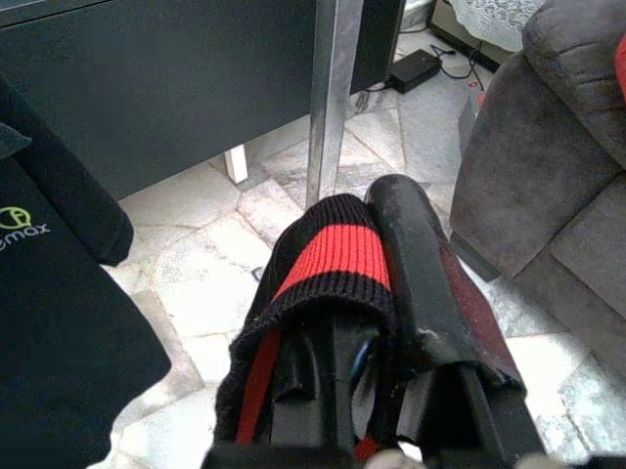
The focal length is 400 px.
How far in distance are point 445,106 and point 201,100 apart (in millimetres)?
805

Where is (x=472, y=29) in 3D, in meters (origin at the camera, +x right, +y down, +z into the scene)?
(0.518, -0.646, 1.273)

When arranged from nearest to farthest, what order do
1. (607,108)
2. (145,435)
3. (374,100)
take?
(607,108)
(145,435)
(374,100)

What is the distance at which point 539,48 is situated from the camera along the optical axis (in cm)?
52.2

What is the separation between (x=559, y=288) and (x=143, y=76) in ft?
2.453

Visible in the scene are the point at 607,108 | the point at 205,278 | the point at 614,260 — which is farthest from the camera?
the point at 205,278

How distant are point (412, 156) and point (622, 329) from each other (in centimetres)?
59.7

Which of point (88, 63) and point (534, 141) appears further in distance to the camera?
point (534, 141)

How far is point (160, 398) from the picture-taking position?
0.705 meters

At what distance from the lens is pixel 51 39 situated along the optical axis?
0.451 meters

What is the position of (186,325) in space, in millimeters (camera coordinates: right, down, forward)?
(-251, 192, 779)

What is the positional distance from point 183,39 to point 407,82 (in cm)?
80.9

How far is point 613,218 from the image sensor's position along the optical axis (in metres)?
0.529

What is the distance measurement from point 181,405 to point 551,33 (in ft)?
2.632

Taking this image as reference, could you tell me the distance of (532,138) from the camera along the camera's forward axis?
1.899 ft

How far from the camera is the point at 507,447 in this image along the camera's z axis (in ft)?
0.214

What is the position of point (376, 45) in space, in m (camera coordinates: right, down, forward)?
(0.127, -0.369, 0.791)

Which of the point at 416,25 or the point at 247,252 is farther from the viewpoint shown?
the point at 416,25

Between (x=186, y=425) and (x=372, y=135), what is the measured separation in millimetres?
819

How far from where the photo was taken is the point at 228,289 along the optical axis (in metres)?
0.826

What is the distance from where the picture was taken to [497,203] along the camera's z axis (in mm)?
692

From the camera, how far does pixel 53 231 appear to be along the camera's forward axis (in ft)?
1.199
